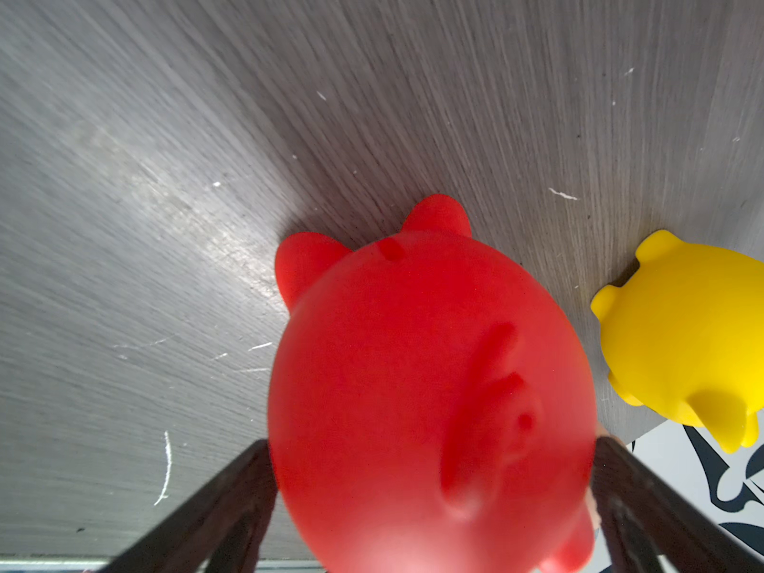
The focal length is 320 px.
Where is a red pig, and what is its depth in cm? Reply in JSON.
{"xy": [433, 412], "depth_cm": 7.1}
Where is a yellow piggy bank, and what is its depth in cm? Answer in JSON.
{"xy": [710, 333], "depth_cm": 17.9}
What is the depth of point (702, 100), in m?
0.165
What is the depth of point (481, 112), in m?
0.127
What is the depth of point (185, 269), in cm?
12.2
